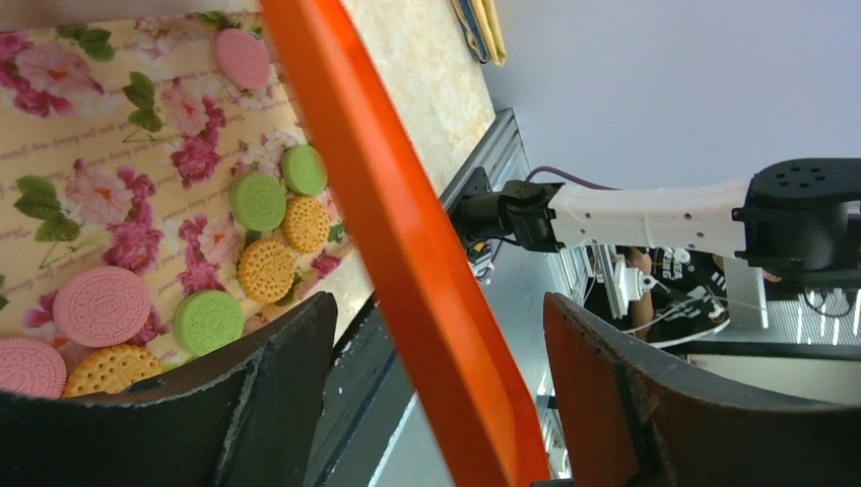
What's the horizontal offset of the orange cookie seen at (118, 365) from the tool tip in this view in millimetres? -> left 177 millimetres
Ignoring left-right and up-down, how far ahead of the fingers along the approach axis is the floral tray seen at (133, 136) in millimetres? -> 139 millimetres
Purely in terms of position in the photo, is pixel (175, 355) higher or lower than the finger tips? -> lower
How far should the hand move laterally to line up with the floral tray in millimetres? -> left 186 millimetres
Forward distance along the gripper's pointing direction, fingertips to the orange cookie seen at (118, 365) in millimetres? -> 21 millimetres
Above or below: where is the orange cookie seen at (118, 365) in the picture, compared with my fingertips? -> below
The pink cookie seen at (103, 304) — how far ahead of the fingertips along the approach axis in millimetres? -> 46 millimetres
